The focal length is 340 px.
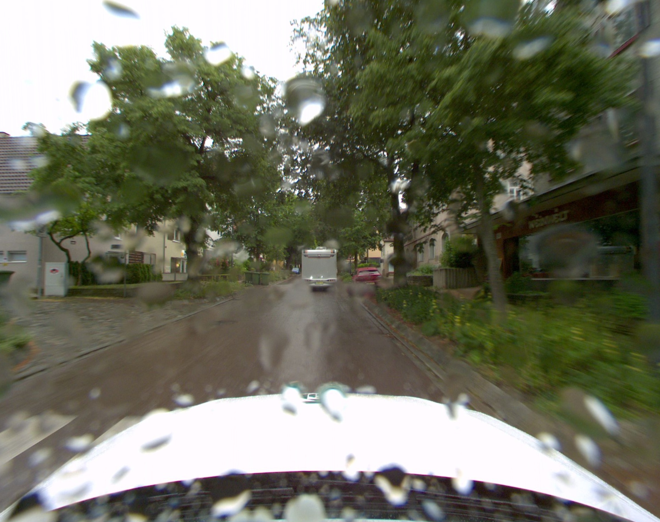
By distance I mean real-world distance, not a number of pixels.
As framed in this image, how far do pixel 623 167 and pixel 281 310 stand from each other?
1020cm

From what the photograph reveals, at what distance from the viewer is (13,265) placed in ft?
56.4

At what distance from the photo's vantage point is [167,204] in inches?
603

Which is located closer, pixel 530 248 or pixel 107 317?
pixel 107 317

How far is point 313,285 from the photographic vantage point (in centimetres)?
2091

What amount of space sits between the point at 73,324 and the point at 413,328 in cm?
885

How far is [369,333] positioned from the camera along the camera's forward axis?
810cm

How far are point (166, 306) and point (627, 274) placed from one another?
47.5ft

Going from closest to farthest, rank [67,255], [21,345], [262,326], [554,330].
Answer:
[554,330] < [21,345] < [262,326] < [67,255]

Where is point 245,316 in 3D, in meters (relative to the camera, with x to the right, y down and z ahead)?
(-2.74, 1.74, 10.65)

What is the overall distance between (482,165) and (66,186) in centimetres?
1408

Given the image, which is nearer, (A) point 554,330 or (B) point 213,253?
(A) point 554,330

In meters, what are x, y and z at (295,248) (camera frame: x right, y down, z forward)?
(-5.94, -2.10, 57.13)

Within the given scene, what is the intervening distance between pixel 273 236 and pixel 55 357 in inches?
1002

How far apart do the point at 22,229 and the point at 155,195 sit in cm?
741

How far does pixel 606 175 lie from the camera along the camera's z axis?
29.9 ft

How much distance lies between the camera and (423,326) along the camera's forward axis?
7033 millimetres

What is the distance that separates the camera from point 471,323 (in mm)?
5551

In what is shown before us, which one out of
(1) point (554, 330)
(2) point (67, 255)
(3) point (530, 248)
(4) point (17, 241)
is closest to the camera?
(1) point (554, 330)

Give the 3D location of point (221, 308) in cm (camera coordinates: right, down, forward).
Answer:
(-417, 180, 1267)

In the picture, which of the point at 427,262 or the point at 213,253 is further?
the point at 213,253

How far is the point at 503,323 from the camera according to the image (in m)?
4.83

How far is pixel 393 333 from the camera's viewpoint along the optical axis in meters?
7.88
